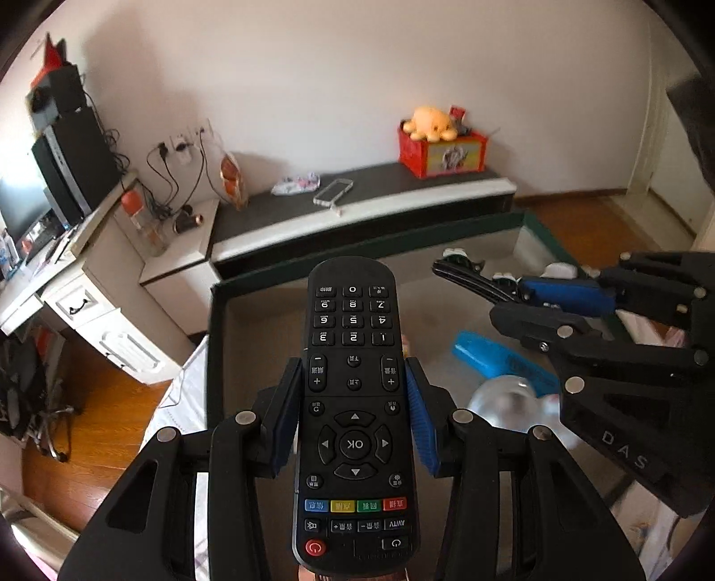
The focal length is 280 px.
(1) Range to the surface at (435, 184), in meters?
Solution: 0.933 m
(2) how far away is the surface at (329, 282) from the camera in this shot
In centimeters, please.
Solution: 12.5 cm
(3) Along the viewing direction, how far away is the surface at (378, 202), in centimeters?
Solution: 88.2 cm
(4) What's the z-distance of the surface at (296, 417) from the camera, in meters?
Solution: 0.088 m
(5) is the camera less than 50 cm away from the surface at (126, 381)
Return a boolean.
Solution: false
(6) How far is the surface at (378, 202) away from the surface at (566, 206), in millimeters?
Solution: 1576 mm
